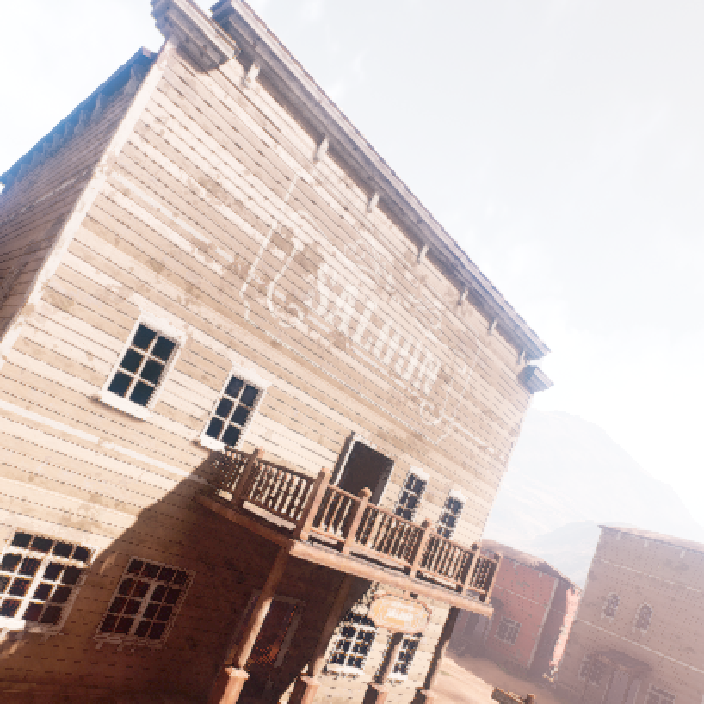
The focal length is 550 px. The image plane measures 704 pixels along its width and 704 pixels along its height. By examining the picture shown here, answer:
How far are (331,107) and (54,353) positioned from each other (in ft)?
23.5

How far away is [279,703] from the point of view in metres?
11.7

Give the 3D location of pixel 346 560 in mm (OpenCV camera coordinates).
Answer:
(-85, 3377, 8578)

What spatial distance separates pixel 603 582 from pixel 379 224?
3074cm

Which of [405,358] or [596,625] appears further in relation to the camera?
[596,625]

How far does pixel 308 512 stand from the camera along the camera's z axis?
8.17m

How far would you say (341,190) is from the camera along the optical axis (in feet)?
40.6

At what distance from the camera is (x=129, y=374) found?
949 centimetres

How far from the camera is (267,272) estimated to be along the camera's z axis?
1121 centimetres

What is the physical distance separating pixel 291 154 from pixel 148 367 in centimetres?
507

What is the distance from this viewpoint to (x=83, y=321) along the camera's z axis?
8.94 m

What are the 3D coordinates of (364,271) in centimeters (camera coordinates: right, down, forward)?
(27, -180, 1294)

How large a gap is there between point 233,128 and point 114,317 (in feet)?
13.6

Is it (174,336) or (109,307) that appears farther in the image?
(174,336)

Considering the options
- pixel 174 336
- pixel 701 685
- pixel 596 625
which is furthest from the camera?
pixel 596 625

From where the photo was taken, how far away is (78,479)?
8.92 metres

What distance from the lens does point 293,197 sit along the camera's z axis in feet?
37.9

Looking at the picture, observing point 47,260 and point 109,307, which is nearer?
point 47,260

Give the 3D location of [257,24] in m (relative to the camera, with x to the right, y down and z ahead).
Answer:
(-1.69, -5.74, 10.51)

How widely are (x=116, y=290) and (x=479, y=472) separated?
38.2ft

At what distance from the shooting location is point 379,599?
30.0ft

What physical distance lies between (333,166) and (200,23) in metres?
3.53

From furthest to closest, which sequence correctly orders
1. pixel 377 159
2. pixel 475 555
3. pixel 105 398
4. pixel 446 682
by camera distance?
pixel 446 682 > pixel 377 159 > pixel 475 555 > pixel 105 398
